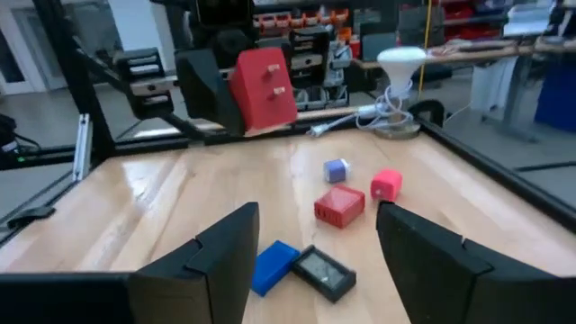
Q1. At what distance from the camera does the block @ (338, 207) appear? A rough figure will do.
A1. The block @ (338, 207) sits about 37 centimetres away.

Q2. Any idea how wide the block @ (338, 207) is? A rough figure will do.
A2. About 5 centimetres.

